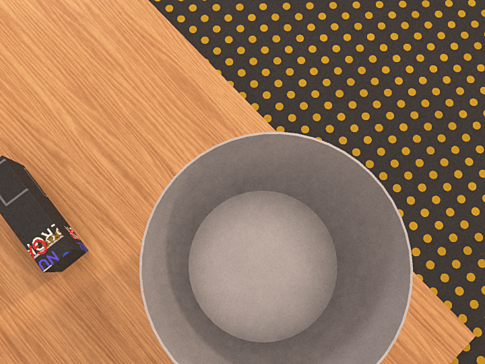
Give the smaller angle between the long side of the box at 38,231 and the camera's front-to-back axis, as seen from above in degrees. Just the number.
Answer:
43
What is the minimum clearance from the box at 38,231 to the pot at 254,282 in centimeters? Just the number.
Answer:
8.3
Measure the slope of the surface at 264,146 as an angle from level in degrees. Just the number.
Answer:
86
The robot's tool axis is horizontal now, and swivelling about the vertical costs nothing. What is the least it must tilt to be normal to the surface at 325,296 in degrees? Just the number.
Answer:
90
